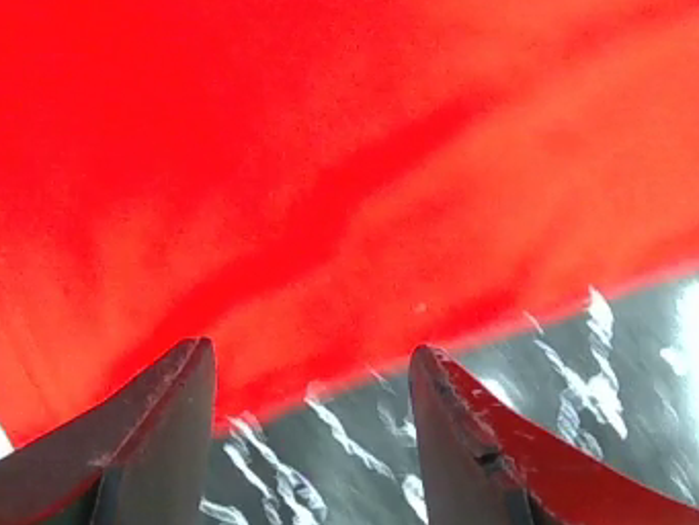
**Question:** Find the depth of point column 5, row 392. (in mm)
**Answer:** 247 mm

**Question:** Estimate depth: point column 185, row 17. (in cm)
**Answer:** 21.0 cm

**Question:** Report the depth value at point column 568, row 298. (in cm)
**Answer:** 28.7 cm

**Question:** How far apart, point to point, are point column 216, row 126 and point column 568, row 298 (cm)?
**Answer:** 14.1 cm

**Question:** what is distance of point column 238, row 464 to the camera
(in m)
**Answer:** 0.284 m

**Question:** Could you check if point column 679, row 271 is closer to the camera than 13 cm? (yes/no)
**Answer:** No

